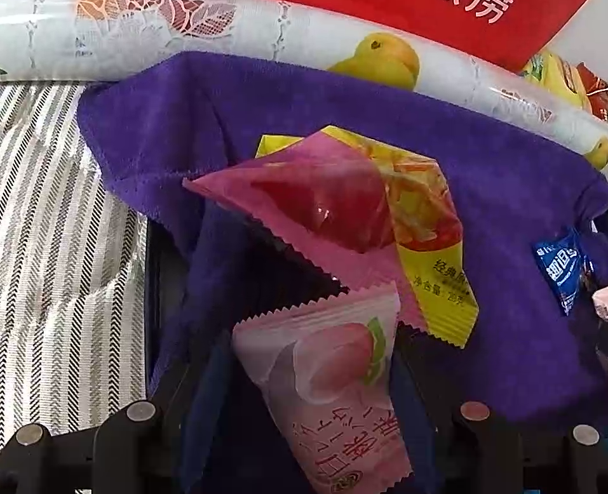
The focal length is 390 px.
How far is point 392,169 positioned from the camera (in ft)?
0.39

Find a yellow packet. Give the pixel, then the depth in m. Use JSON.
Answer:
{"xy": [434, 260], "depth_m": 0.124}

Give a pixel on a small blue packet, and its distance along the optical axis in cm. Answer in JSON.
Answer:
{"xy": [561, 267], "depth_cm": 21.6}

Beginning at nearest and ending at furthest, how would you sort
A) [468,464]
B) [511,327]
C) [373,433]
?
[468,464], [373,433], [511,327]

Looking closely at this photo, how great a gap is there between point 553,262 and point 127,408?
24.8 cm

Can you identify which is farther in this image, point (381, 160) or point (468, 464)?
point (381, 160)

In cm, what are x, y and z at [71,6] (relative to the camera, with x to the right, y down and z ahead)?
(-10.8, -11.0, 13.1)

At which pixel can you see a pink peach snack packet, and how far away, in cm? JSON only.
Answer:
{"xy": [339, 406], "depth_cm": 11.0}

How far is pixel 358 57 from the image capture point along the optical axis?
0.599 ft

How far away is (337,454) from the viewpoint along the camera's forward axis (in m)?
0.11

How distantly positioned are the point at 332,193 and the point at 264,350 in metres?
0.05

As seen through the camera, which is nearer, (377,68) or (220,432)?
(220,432)

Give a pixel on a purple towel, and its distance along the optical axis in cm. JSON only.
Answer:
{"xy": [472, 152], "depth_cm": 23.0}

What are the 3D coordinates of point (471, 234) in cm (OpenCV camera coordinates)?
(9.8, -0.7, 21.3)

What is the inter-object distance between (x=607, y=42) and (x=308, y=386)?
54.6cm

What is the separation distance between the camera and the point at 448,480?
6.1 centimetres

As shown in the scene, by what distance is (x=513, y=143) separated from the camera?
23.7cm

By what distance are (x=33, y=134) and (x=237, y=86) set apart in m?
0.11

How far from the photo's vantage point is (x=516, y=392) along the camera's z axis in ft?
0.57

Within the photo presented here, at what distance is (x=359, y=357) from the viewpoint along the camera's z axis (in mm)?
106

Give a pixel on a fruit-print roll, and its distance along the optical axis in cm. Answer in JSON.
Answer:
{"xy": [161, 32], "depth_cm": 15.0}

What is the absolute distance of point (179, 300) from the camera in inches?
4.98
